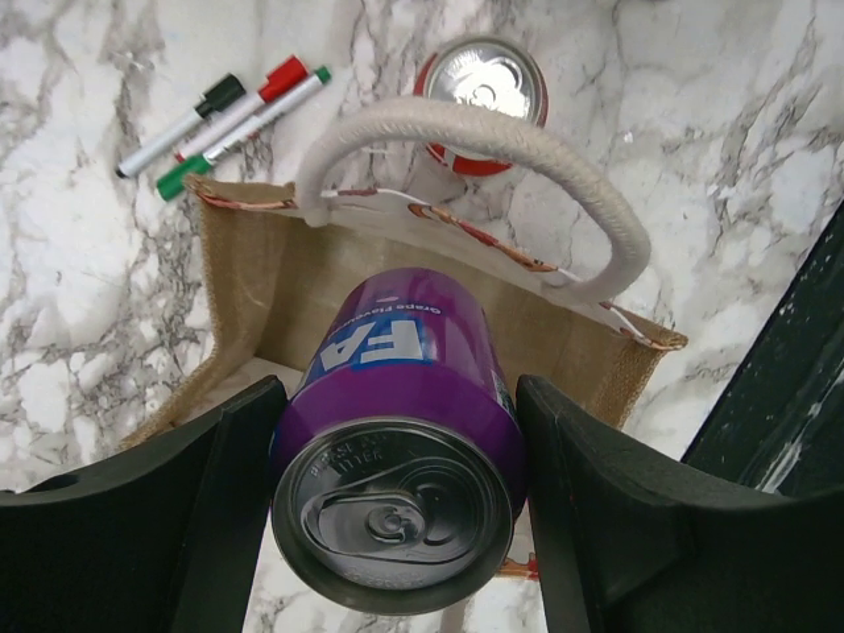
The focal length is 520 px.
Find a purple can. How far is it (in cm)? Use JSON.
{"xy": [400, 442], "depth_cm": 10.3}
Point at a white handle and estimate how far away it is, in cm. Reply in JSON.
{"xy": [488, 132], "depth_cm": 11.3}
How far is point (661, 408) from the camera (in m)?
0.379
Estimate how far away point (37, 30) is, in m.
0.337
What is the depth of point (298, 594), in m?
0.415
